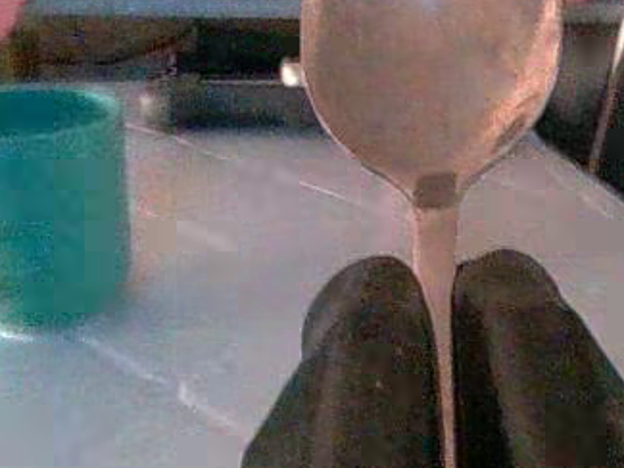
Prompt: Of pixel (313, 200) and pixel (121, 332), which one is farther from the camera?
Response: Probably pixel (313, 200).

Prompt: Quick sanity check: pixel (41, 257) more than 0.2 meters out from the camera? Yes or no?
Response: Yes.

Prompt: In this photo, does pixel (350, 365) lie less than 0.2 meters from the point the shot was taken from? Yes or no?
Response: Yes.

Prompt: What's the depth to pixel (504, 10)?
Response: Approximately 0.115 meters.

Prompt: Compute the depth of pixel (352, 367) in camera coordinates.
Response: Around 0.070 meters.

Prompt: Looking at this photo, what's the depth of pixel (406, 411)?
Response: I'd estimate 0.066 meters.

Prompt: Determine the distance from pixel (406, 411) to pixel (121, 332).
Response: Looks like 0.294 meters.

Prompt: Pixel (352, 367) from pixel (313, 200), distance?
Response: 0.425 meters or so.

